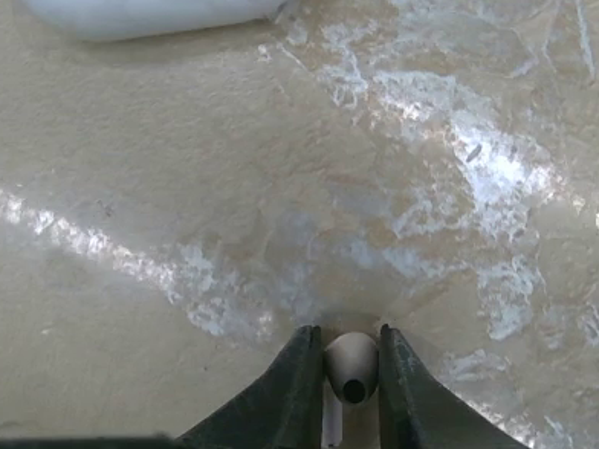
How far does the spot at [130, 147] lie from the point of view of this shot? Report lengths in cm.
About 15.4 cm
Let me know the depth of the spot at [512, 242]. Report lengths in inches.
About 5.8 in
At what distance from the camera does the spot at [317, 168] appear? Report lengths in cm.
About 15.0 cm
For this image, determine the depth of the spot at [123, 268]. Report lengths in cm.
About 15.7 cm
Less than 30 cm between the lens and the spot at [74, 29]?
Yes
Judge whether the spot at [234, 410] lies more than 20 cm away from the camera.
No
